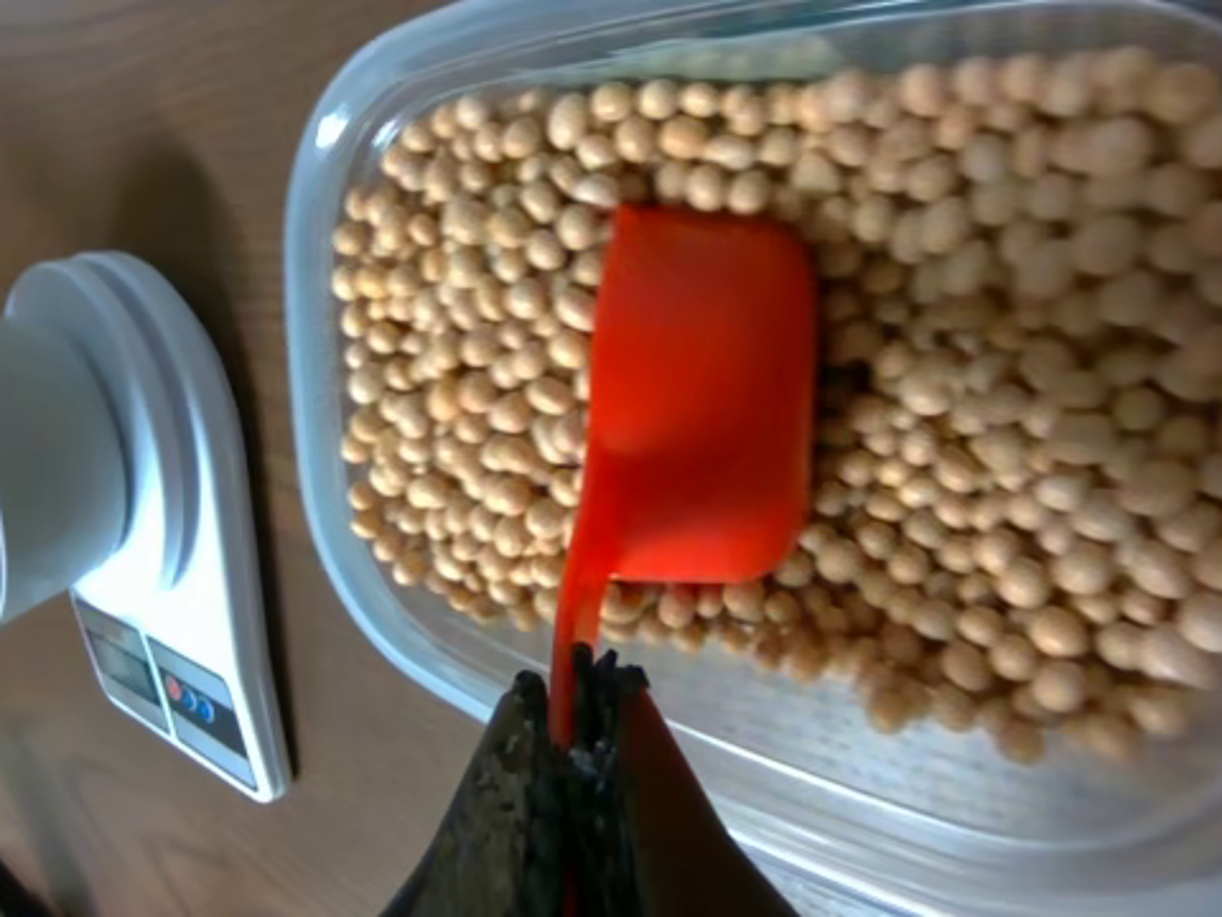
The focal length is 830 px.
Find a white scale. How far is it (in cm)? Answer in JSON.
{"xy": [169, 599], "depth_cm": 32.9}
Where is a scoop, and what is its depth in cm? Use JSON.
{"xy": [696, 482], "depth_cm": 11.3}
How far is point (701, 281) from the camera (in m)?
0.117
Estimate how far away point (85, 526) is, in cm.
28.2
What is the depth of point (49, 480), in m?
0.266
